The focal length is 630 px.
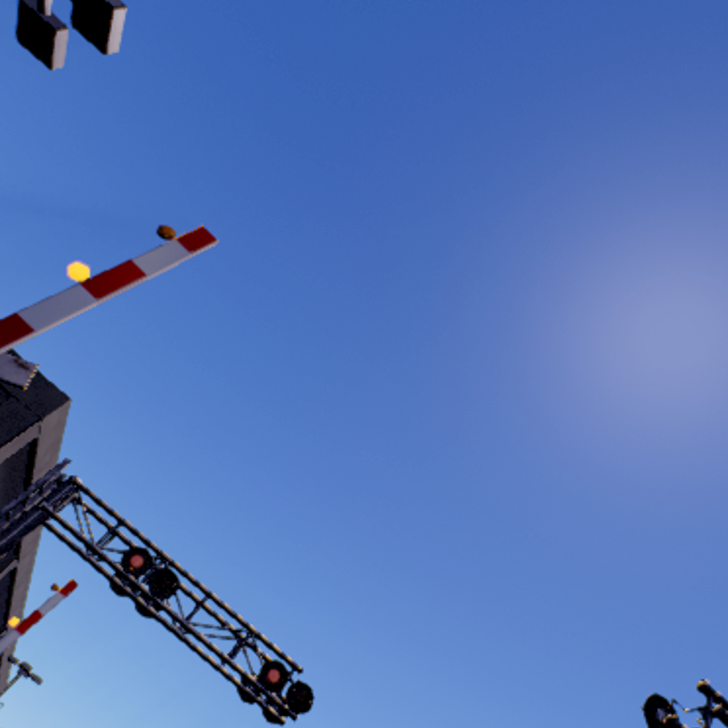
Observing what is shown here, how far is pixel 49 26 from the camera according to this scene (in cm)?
938

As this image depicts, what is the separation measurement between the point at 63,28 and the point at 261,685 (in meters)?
13.3

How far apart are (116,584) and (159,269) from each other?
36.3ft

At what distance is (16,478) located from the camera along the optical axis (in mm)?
19036

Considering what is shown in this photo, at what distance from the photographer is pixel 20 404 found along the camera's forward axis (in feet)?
55.2

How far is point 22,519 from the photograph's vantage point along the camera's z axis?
14.1 meters

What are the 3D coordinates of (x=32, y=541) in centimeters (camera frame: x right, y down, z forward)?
(-1310, 714, 2424)

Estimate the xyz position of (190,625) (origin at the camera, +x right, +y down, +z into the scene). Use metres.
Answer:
(-4.05, 6.18, 14.16)

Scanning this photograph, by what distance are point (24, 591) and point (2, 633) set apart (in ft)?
16.7

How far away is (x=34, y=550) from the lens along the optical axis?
1005 inches

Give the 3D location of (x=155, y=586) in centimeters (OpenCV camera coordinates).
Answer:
(-478, 517, 1396)

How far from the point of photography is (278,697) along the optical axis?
15.2 metres

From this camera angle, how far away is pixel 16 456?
1789cm

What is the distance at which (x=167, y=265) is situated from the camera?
6.50 metres

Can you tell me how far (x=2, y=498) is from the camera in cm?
1922
